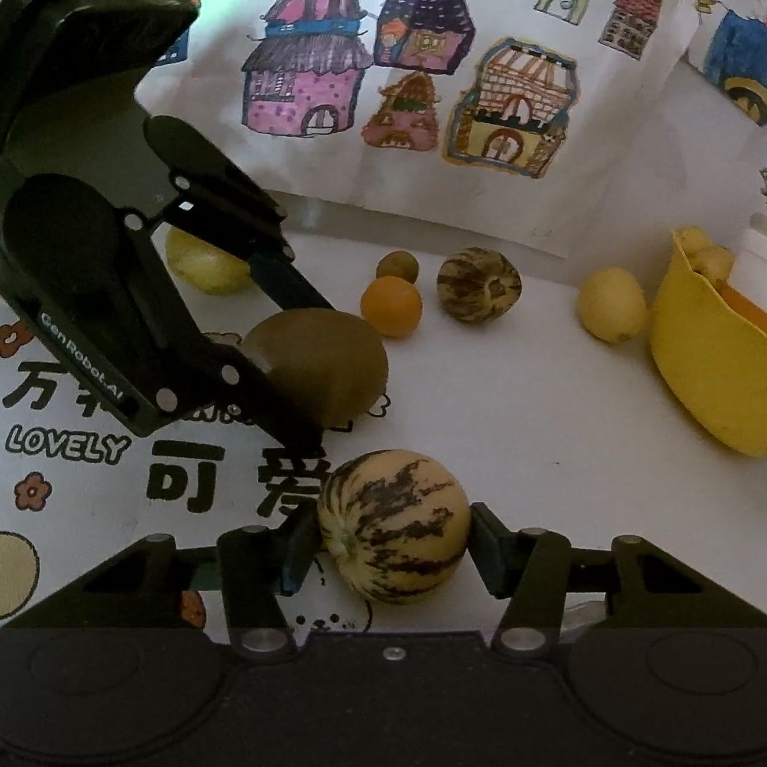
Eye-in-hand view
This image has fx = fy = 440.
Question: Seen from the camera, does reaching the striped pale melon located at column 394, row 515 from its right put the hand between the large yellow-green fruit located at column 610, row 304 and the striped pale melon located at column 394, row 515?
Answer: Yes

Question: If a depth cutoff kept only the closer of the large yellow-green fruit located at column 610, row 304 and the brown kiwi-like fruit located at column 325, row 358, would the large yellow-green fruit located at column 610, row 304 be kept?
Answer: No

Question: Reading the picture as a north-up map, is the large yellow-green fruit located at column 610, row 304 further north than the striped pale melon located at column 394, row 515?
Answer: Yes

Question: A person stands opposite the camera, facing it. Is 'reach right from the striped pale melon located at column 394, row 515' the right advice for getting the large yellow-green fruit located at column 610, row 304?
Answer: No

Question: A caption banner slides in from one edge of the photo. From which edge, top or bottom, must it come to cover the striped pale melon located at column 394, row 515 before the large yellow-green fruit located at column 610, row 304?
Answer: Bottom

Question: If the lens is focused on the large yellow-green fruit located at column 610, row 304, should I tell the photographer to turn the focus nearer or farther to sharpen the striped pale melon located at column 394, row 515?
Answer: Nearer

